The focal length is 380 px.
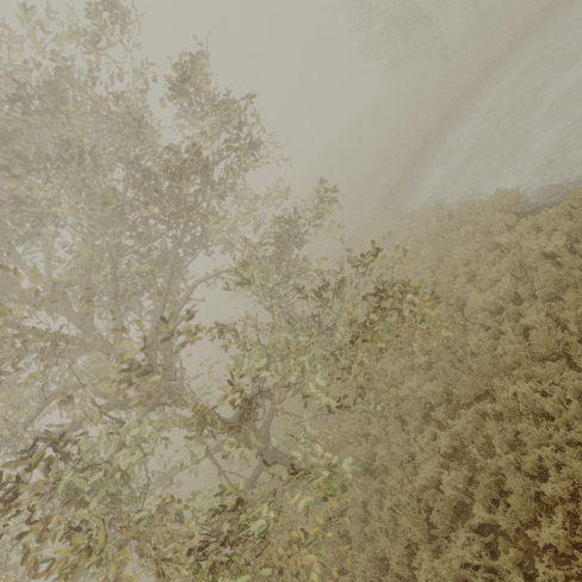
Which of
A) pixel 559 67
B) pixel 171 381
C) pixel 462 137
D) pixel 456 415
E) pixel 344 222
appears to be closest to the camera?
pixel 171 381

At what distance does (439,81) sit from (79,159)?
25242 millimetres

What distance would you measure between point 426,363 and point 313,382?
5324 millimetres

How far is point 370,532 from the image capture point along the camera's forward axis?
25.2ft

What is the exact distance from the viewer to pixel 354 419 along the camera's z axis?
34.2ft

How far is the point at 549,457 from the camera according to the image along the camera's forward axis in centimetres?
600

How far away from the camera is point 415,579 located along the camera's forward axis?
6.51m

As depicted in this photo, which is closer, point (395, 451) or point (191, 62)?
point (191, 62)

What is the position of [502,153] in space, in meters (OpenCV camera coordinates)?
(7.87, -5.04, 14.46)

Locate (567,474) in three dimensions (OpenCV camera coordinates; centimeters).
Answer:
(429, 285, 566)

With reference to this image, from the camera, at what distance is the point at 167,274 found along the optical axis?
857 cm

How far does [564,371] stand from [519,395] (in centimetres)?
94

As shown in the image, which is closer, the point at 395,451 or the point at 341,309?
the point at 341,309

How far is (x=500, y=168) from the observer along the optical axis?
13.9 m

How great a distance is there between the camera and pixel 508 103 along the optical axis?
54.8ft

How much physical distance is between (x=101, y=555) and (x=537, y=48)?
23.6 metres

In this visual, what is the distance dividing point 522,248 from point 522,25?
17.6 m

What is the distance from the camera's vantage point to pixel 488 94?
1889cm

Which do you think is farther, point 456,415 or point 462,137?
point 462,137

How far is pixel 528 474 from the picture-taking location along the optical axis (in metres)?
6.26

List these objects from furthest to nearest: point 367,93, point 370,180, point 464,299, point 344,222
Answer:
1. point 367,93
2. point 370,180
3. point 344,222
4. point 464,299

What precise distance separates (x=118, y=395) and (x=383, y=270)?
35.7ft

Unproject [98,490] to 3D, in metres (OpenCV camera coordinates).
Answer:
(-1.64, 1.71, 3.16)
